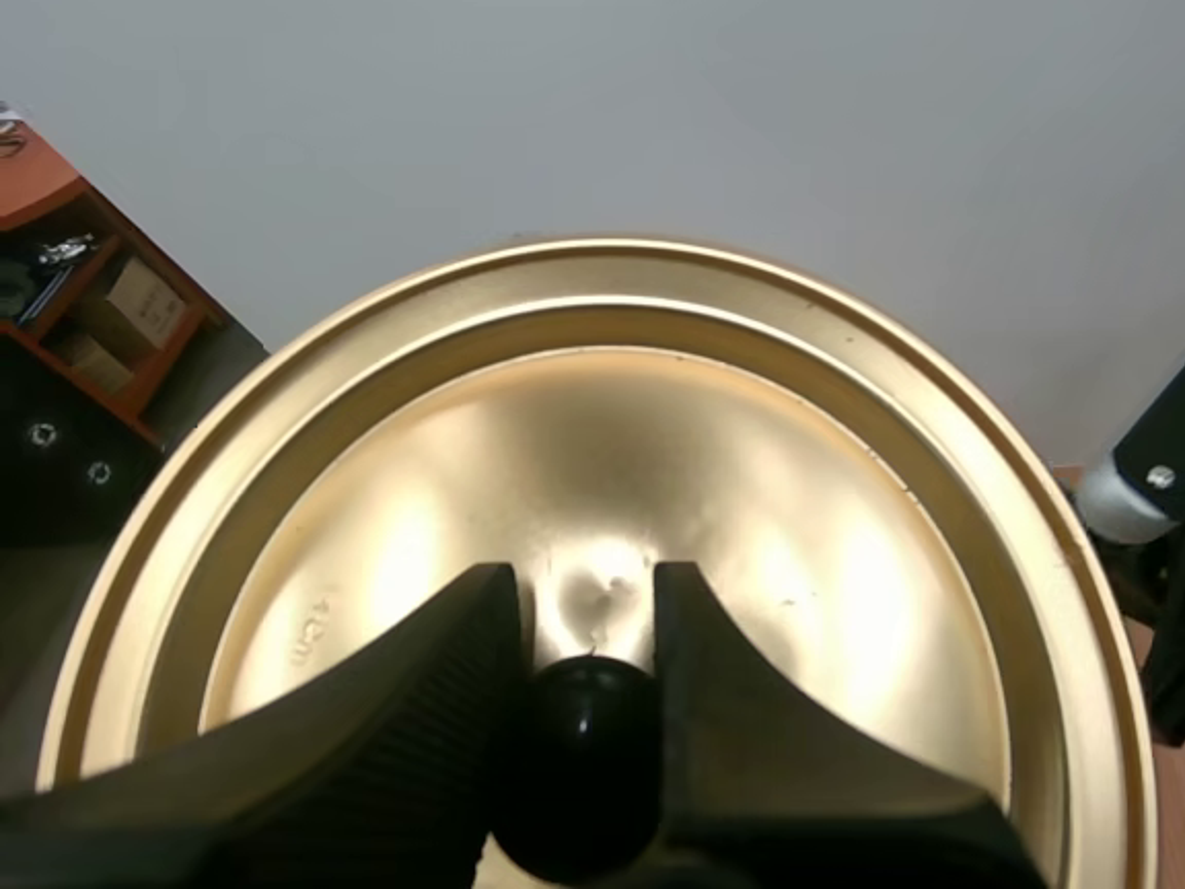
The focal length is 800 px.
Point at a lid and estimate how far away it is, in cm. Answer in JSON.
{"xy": [583, 414], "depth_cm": 15.2}
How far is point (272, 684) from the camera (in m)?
0.14
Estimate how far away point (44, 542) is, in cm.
213.9
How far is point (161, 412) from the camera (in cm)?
232.8
